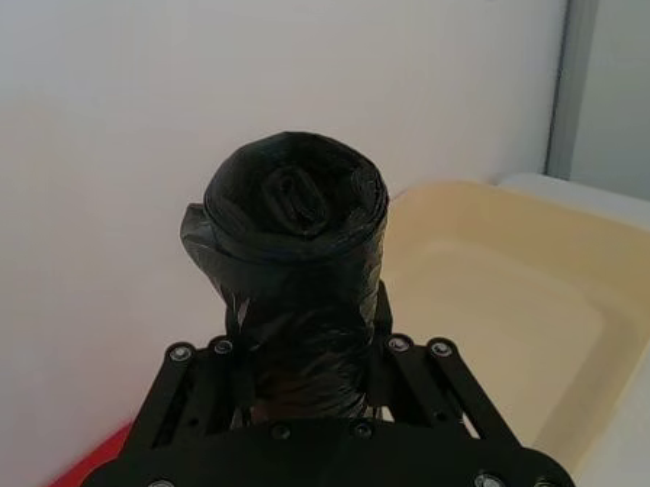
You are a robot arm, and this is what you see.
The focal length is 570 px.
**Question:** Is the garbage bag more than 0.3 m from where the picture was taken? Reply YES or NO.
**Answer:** NO

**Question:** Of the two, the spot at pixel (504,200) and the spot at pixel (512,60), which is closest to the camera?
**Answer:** the spot at pixel (504,200)

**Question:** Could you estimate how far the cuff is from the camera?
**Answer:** not visible

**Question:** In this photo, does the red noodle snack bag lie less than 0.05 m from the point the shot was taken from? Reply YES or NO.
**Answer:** red noodle snack bag not visible

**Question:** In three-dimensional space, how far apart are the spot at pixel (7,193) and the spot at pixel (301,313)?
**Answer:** 0.217 m

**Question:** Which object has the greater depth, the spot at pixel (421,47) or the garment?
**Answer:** can't see any garment

